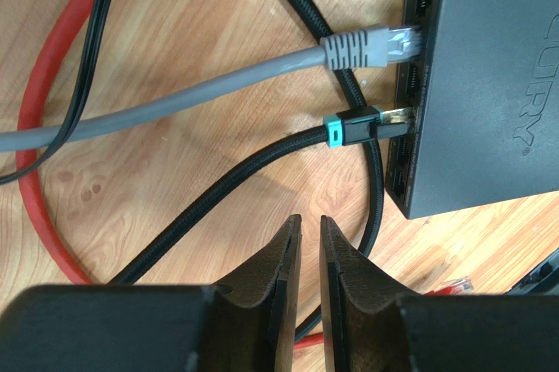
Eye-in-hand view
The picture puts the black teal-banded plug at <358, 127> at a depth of 13.6 cm.
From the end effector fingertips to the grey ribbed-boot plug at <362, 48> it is 7.4 cm.
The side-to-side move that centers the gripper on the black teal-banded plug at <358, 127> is 1.9 cm right.
